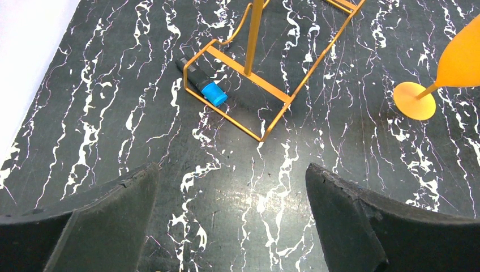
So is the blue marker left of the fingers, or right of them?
left
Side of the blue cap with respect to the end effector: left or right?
left
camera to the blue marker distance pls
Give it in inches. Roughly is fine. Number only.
15
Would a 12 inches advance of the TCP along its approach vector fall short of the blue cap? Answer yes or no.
no
